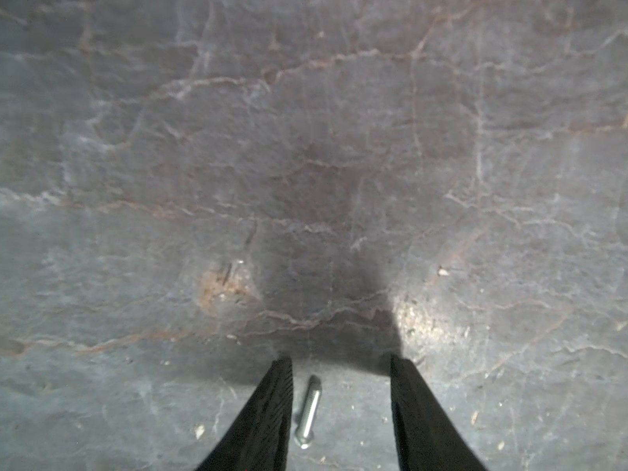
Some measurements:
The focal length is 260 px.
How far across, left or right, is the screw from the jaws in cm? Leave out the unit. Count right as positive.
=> -1.3
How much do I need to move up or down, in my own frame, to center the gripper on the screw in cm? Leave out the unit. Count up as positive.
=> -2.6
